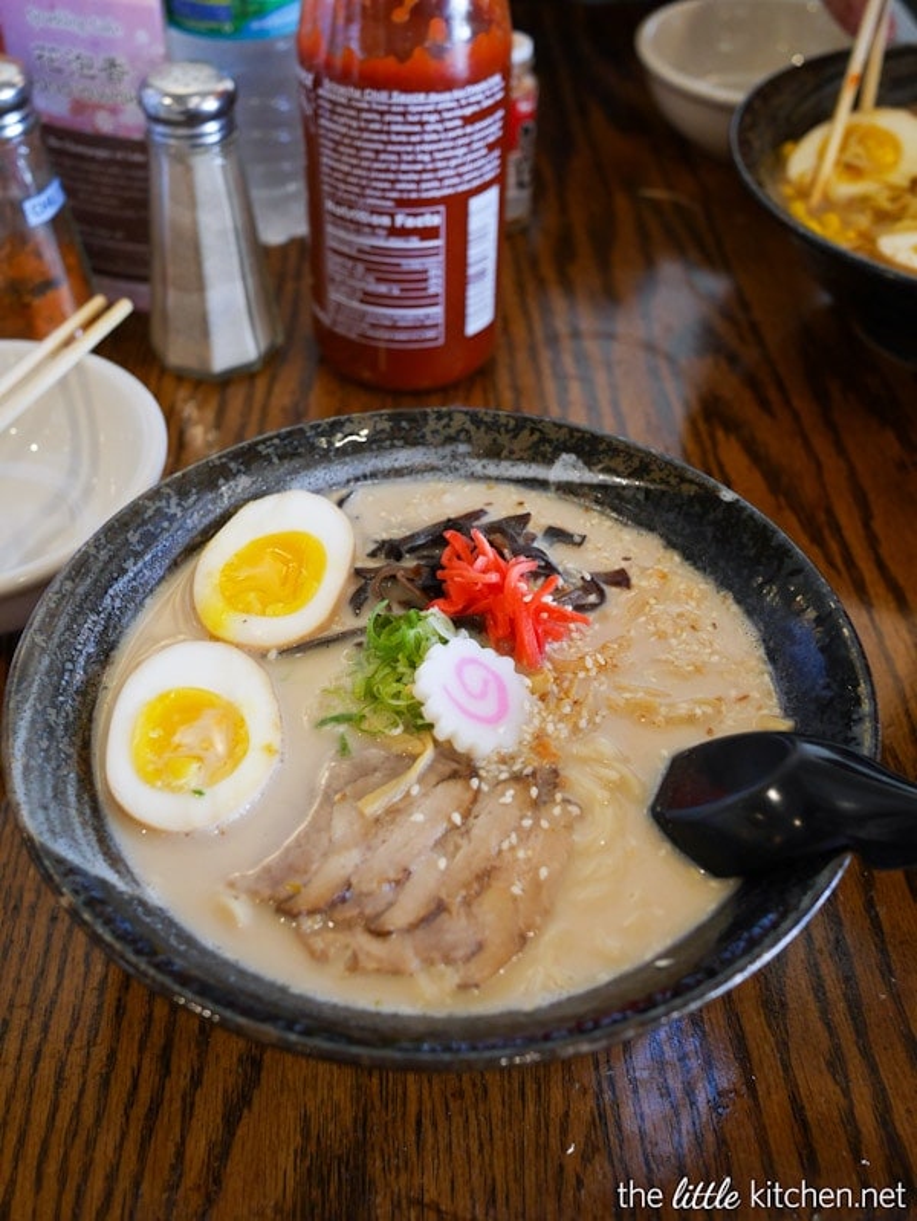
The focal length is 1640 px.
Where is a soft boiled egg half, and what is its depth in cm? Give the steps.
Position in the image: (191, 737)
Endpoints: (150, 825), (234, 648)
Apparent span = √((234 - 150)² + (825 - 648)²) = 196 px
Physical span ≈ 5.2 cm
Distance = focal length · physical span / apparent span = 1640 · 5.2 / 196 = 43.5 cm
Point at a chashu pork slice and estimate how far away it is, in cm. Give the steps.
Position in the image: (422, 867)
Endpoints: (239, 888), (569, 848)
Apparent span = √((569 - 239)² + (888 - 848)²) = 332 px
Physical span ≈ 8.3 cm
Distance = focal length · physical span / apparent span = 1640 · 8.3 / 332 = 41.0 cm
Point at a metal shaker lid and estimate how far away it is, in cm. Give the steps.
Position in the image: (188, 101)
Endpoints: (139, 90), (233, 112)
Apparent span = √((233 - 139)² + (112 - 90)²) = 97 px
Physical span ≈ 3.1 cm
Distance = focal length · physical span / apparent span = 1640 · 3.1 / 97 = 52.4 cm
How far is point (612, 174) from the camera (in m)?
0.742
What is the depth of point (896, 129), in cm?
66.1
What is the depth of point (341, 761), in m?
0.435
